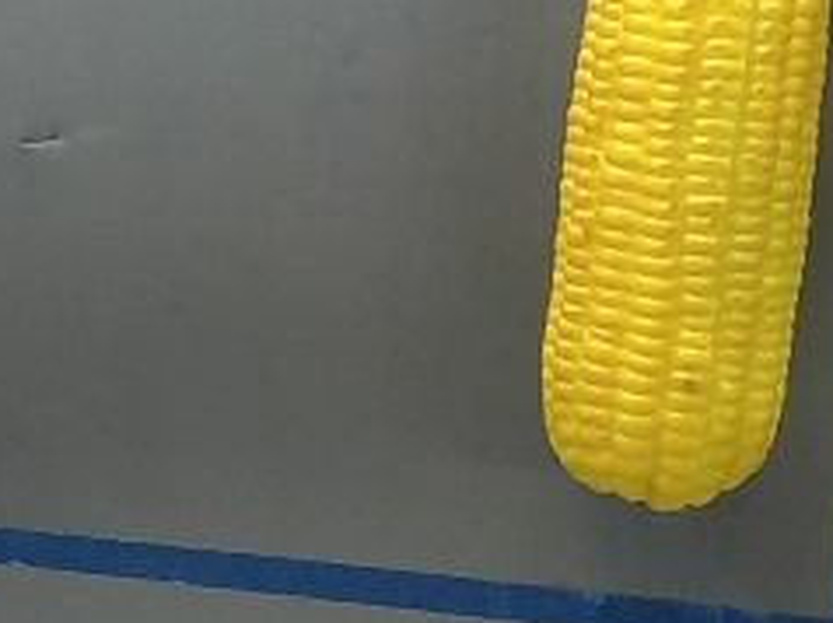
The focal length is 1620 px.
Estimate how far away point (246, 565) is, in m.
0.389
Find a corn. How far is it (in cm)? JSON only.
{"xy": [680, 250], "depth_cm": 31.0}
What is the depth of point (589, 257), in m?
0.318
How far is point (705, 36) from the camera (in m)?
0.304
